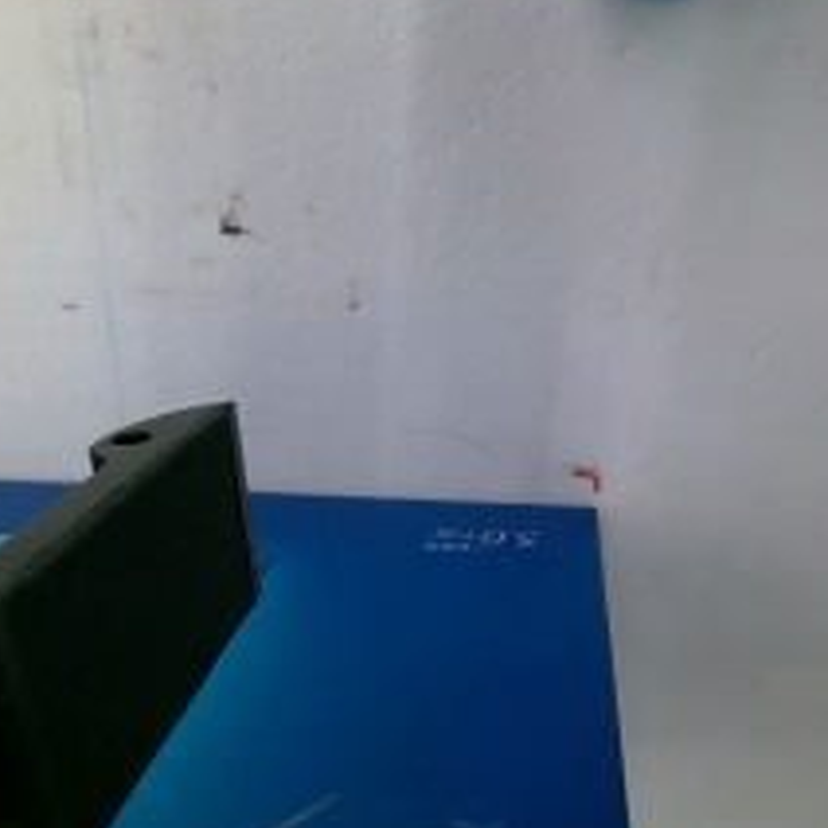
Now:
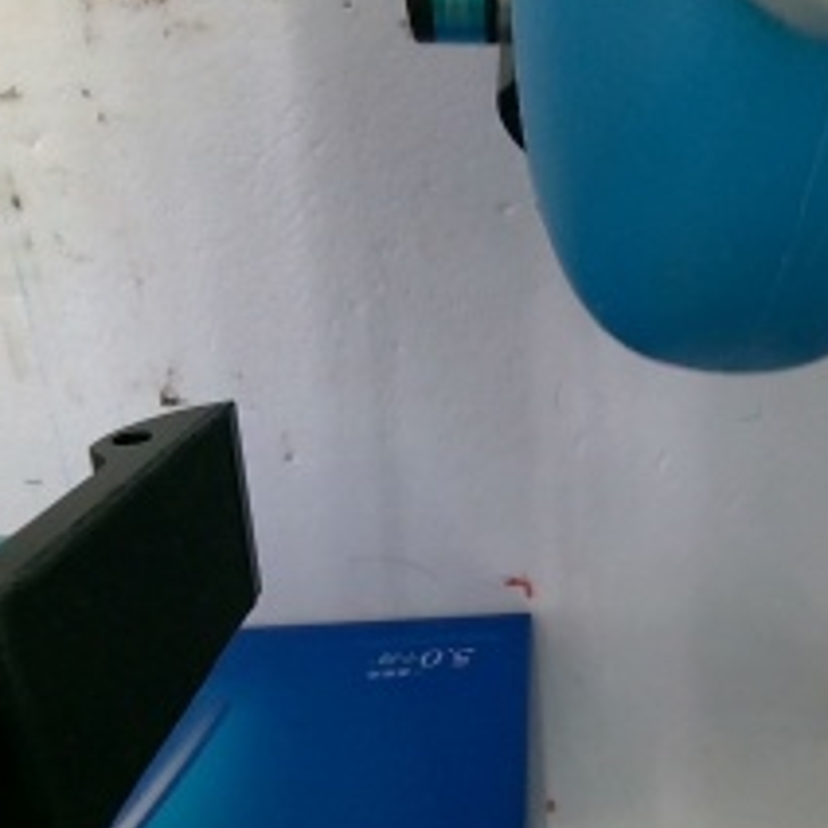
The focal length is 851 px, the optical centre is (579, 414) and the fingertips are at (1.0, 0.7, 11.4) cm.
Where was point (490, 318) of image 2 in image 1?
[594, 172]
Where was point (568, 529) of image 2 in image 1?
[648, 419]
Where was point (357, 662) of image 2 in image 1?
[413, 533]
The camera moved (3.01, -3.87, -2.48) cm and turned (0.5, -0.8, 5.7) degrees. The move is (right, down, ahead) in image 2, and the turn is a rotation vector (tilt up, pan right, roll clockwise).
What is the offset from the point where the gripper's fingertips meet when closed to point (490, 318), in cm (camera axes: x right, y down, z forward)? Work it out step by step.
In image 1: (594, 172)
Lens distortion: small
Without the rotation = (594, 172) rotated by (-0.5, 0.8, -5.7) degrees = (582, 179)
Disparity in y = 179 - 318 = -139 px
Pixels from centre = 179 - 414 = -235 px
Depth = (focal length * move down - pixels from centre * move ahead) / disparity = (851 * (-3.87) - (-235) * (-2.48)) / (-139) = (-3293.37 - 582.8) / (-139) = -3876.17 / (-139) = 27.9 cm
Right of the camera = (x - centre x) * depth / focal length = (490 - 579) * 27.9 / 851 = -2.9 cm
Down from the camera = (y - centre y) * depth / focal length = (318 - 414) * 27.9 / 851 = -3.1 cm
Offset = (right, down, depth) - fingertips = (-2.9, -3.1, 27.9) - (1.0, 0.7, 11.4) = (-3.9, -3.8, 16.5) cm
Between the fingers? no
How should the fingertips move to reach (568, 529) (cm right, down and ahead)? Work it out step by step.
In image 1: (648, 419)
Lens distortion: small
Without the rotation = (648, 419) rotated by (-0.5, 0.8, -5.7) degrees = (660, 419)
Disparity in y = 419 - 529 = -110 px
Pixels from centre = 419 - 414 = 5 px
Depth = (focal length * move down - pixels from centre * move ahead) / disparity = (851 * (-3.87) - 5 * (-2.48)) / (-110) = (-3293.37 - (-12.4)) / (-110) = -3280.97 / (-110) = 29.8 cm
Right of the camera = (x - centre x) * depth / focal length = (568 - 579) * 29.8 / 851 = -0.4 cm
Down from the camera = (y - centre y) * depth / focal length = (529 - 414) * 29.8 / 851 = 4.0 cm
Offset = (right, down, depth) - fingertips = (-0.4, 4.0, 29.8) - (1.0, 0.7, 11.4) = (-1.4, 3.3, 18.4) cm
Between the fingers? no
